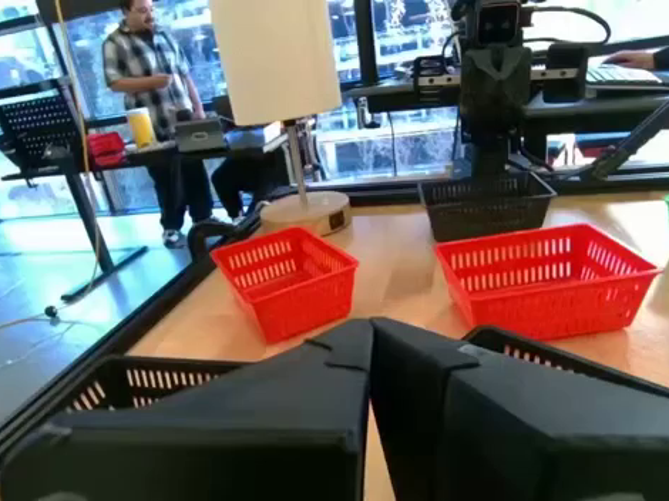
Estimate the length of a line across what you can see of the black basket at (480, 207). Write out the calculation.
Real size ≈ 15.2 cm
Edges: (427, 212), (550, 199)
Apparent size = √((550 - 427)² + (212 - 199)²) = 124 px
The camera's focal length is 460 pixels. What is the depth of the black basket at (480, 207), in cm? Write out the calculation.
Distance = focal length · real size / apparent size = 460 · 15.2 / 124 = 56.4 cm
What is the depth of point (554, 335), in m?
0.385
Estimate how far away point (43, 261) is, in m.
3.659
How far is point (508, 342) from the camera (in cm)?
32.0
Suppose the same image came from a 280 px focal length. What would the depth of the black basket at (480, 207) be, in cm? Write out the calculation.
Distance = focal length · real size / apparent size = 280 · 15.2 / 124 = 34.3 cm
